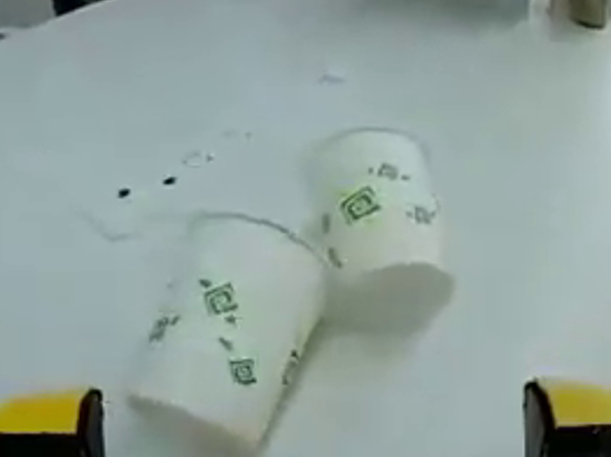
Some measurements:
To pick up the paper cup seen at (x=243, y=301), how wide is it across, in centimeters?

5.7 centimeters.

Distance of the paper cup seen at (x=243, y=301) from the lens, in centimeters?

17.6 centimeters.

